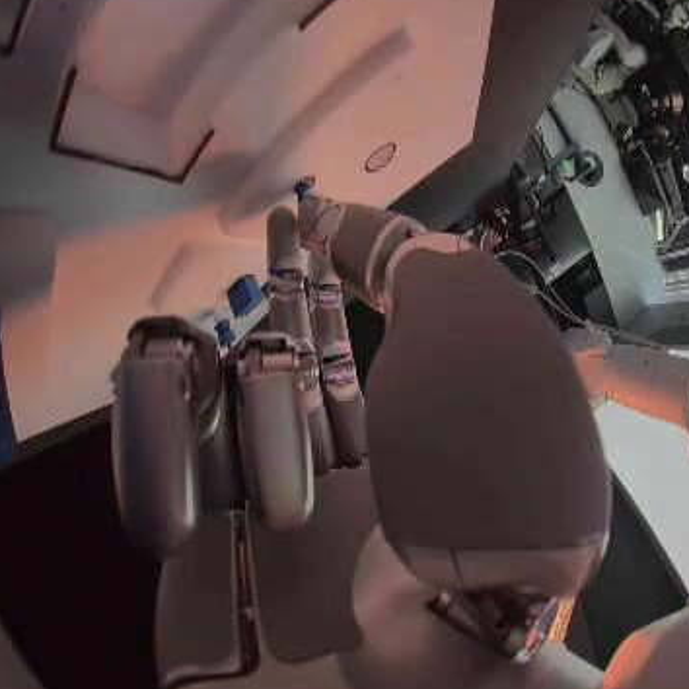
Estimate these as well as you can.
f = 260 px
Query: depth check: the surface at [392, 174] vs the surface at [409, 71], which is farther
Result: the surface at [392, 174]
Query: depth check: the surface at [370, 63] vs the surface at [536, 67], which is farther
Result: the surface at [536, 67]
Query: depth check: the surface at [236, 222] vs the surface at [444, 123], which is farther
Result: the surface at [444, 123]
Query: Report the depth value at the surface at [497, 69].
Result: 11.5 cm
